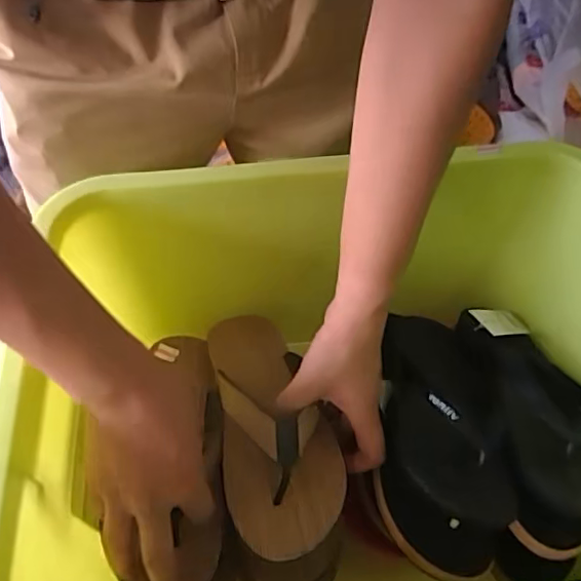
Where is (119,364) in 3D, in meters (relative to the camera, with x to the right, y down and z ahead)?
(-0.113, 0.049, 0.380)

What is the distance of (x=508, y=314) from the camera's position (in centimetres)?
62.7

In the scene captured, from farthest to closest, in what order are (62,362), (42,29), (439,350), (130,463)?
(439,350) > (42,29) > (130,463) > (62,362)

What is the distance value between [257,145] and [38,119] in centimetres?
21.9

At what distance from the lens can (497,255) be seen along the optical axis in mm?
650

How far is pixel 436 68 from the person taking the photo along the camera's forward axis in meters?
0.368

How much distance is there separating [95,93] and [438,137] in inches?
11.74

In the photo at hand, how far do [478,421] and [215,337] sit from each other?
0.269m

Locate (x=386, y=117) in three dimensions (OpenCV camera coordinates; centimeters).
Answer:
(6.7, -12.0, 40.1)

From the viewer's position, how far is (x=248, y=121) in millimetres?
601

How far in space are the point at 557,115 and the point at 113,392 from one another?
105.7cm

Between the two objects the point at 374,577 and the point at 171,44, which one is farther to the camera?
the point at 374,577

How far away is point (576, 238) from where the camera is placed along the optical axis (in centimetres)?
52.9

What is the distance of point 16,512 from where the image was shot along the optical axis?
1.165ft

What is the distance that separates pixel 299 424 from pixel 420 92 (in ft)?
0.886

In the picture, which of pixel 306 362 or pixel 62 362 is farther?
pixel 306 362

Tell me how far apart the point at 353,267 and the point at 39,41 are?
31.4cm

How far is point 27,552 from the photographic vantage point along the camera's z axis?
1.175ft

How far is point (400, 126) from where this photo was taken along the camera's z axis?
39.6cm

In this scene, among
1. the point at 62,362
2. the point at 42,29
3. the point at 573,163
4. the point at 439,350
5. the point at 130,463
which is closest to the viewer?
the point at 62,362

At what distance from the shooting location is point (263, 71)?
1.688 ft

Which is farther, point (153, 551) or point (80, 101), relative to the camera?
point (80, 101)

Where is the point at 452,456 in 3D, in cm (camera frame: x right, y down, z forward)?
(13.3, 13.6, 47.3)
